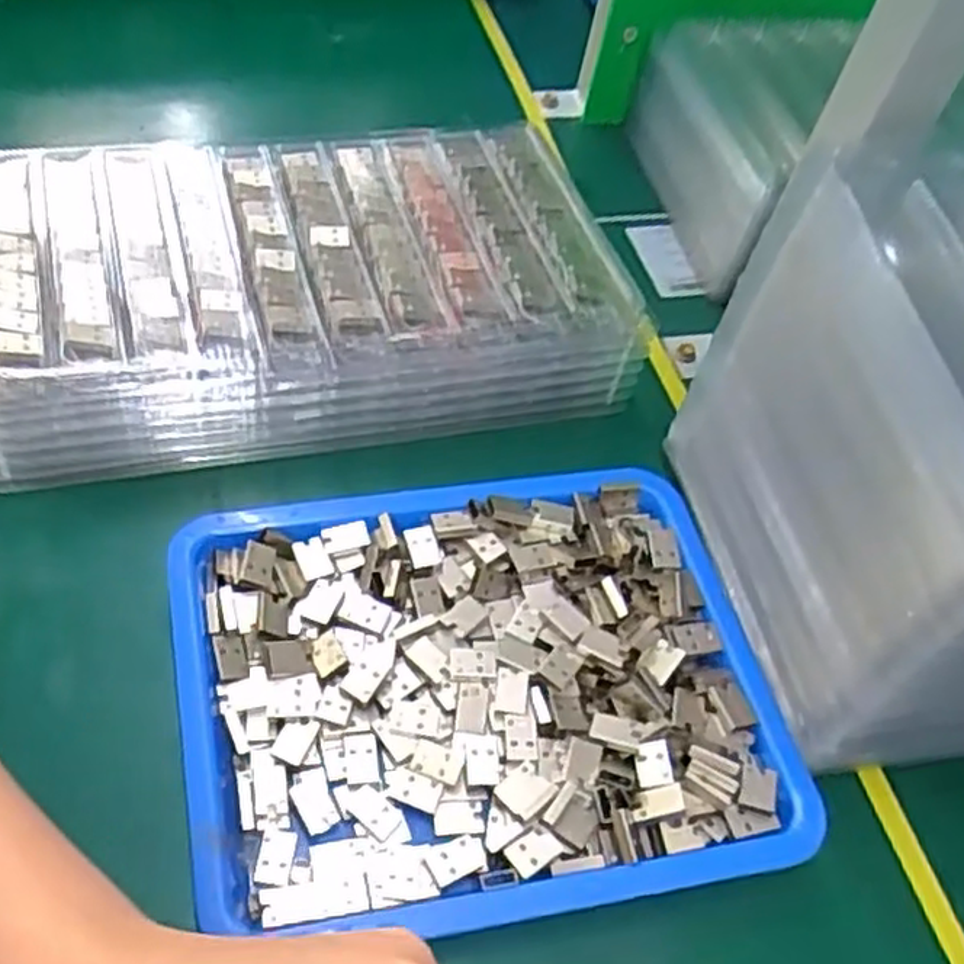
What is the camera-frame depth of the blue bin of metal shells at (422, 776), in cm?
35.3
